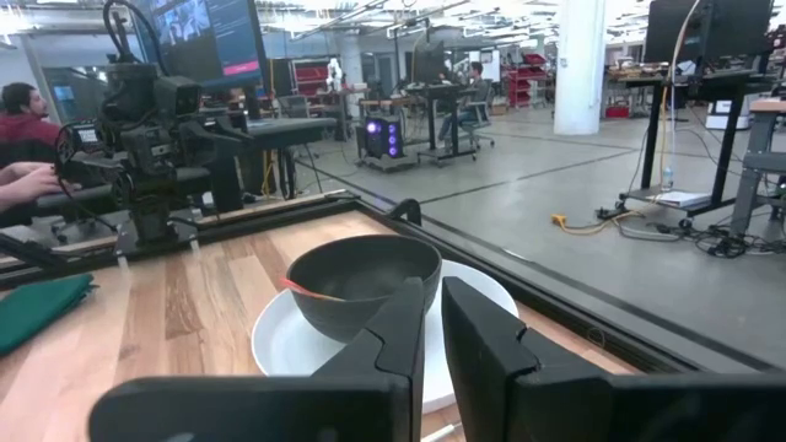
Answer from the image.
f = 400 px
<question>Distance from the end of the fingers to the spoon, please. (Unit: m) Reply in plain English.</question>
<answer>The Euclidean distance from the gripper fingertips to the spoon is 0.283 metres.</answer>
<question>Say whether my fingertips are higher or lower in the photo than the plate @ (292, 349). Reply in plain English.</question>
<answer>The fingertips are higher in the photo.</answer>
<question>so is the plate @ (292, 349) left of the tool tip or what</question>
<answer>yes</answer>
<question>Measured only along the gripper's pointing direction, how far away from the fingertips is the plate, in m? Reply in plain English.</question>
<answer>In the pointing direction, the distance still to close between the jaws and the plate is 0.230 metres.</answer>
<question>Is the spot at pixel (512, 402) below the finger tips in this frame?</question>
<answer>Yes.</answer>
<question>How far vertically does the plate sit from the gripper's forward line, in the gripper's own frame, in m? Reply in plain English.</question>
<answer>In the gripper's frame, the plate sits relative to its pointing line, up or down, at 0.200 metres down.</answer>
